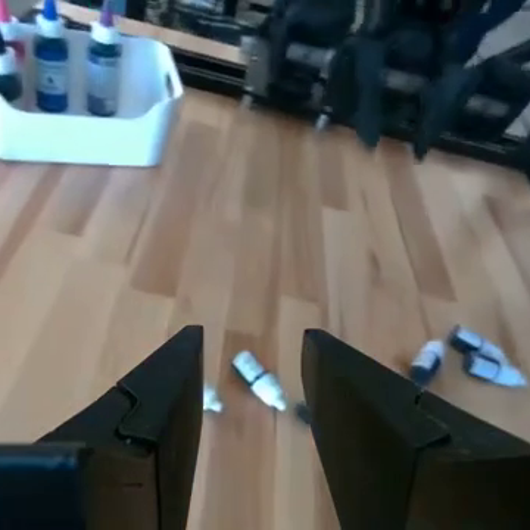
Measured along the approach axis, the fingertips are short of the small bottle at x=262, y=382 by 0.19 meters.
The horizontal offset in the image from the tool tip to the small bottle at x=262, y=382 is 0.02 meters right.
